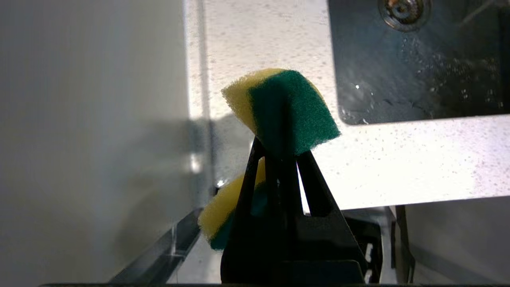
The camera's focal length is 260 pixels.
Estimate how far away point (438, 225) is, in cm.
80.7
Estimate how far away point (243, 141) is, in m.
0.306
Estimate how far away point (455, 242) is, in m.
0.766
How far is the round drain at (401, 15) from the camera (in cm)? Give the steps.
True size: about 10.4 cm
Edge pixels: (381, 15), (428, 15)
Size in pixels = 428 - 381 = 47 px
Distance from the camera = focal length * true size / size in pixels = 260 * 10.4 / 47 = 57.5 cm
